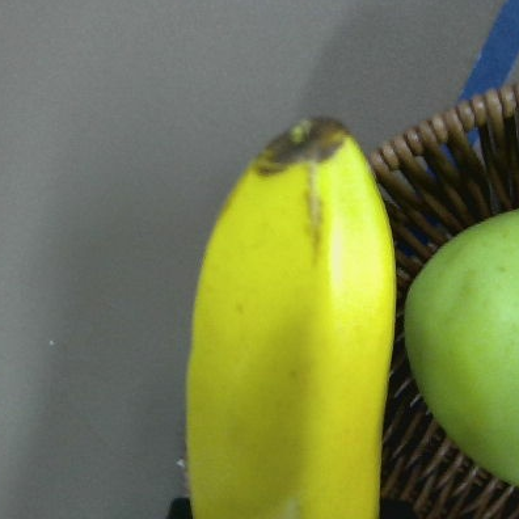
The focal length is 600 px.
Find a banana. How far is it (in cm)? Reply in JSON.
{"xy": [294, 309], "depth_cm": 10.4}
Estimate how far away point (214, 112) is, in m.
0.198
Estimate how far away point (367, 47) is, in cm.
18.5
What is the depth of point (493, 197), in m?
0.163
